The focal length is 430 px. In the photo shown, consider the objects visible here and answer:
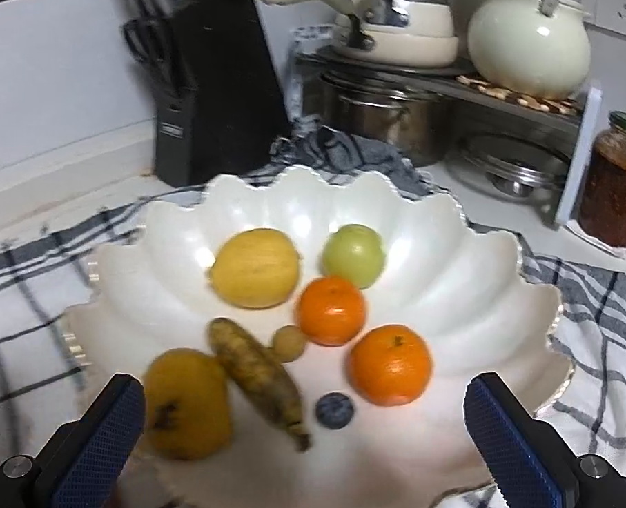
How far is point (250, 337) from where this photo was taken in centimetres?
24.0

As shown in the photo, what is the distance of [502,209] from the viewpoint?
18.69 inches

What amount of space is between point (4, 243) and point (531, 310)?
47.5cm

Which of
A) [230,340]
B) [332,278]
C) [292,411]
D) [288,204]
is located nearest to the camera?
[292,411]

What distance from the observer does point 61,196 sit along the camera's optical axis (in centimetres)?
43.5

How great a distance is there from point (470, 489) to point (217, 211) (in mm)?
260

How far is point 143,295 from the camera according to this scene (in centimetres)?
26.3

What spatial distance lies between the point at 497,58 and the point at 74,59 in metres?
0.48

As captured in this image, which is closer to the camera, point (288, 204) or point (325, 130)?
point (288, 204)

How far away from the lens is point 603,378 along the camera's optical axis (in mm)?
254

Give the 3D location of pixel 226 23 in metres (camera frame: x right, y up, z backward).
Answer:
(-0.087, 0.237, -0.385)

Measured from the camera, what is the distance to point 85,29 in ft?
1.25

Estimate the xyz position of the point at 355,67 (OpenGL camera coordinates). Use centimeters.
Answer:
(5.4, 23.4, -49.9)

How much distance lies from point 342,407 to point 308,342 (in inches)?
2.53

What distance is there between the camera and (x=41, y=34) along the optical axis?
0.34 metres

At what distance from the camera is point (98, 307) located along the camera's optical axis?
0.22 meters

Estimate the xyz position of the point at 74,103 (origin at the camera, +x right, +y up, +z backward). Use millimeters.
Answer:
(-274, 175, -415)

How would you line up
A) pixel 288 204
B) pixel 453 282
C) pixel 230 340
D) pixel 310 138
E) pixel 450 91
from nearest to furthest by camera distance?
1. pixel 230 340
2. pixel 453 282
3. pixel 288 204
4. pixel 450 91
5. pixel 310 138

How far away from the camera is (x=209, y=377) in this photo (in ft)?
0.66

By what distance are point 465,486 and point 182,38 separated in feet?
1.35

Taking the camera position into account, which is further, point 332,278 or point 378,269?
point 378,269

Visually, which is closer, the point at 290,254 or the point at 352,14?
the point at 290,254

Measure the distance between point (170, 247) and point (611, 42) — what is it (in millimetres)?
599
